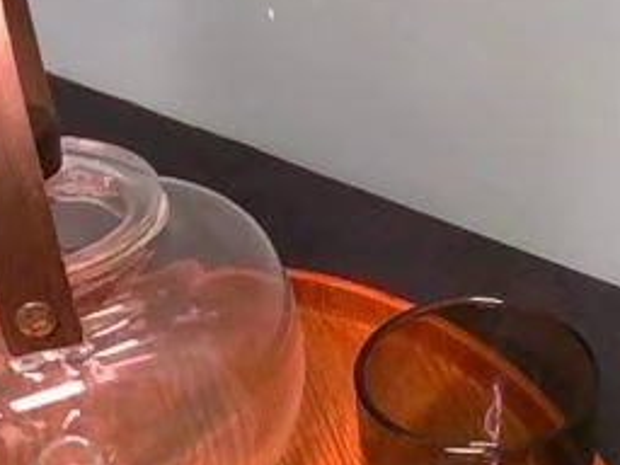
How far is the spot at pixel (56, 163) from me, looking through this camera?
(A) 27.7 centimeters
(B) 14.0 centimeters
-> A
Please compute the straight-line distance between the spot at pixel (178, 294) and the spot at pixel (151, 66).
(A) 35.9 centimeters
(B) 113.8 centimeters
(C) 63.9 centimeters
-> A
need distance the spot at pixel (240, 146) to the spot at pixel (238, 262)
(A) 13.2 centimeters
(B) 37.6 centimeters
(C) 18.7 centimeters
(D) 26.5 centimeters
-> D
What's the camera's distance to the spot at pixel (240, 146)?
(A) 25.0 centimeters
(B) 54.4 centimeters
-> B
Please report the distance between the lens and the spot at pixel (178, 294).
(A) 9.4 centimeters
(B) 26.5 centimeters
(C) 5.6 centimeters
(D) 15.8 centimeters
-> B
